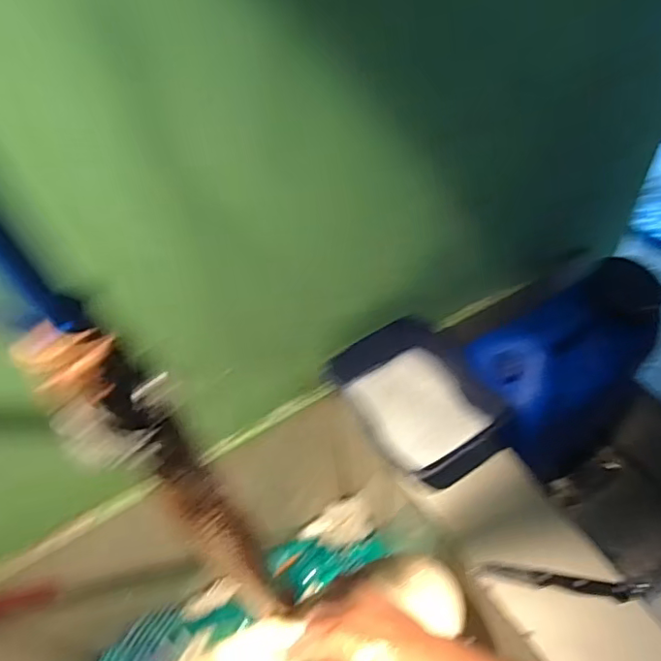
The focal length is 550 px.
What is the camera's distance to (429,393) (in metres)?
0.714

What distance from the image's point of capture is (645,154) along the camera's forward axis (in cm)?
87.7

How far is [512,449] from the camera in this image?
0.678m

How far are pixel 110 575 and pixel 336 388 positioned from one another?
38.8 cm

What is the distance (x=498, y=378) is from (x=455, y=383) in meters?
0.059

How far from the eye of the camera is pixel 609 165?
2.786 feet

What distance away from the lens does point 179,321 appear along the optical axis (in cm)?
58.4

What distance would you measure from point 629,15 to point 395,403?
0.619 metres

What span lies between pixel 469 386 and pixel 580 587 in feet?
0.925

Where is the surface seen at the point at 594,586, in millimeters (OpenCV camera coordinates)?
(306, 297, 557)

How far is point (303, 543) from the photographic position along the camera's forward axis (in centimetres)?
96.0

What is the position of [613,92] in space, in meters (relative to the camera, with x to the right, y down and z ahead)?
(0.429, -0.343, 0.811)

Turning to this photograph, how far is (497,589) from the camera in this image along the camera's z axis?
0.573 meters

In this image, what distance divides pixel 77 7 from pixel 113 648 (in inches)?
33.67

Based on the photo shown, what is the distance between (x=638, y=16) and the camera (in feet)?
2.495

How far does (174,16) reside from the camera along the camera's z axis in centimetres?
45.4

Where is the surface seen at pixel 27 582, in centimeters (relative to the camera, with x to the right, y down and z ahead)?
(-34.1, 30.2, 67.7)

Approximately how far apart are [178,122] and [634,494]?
1.021m
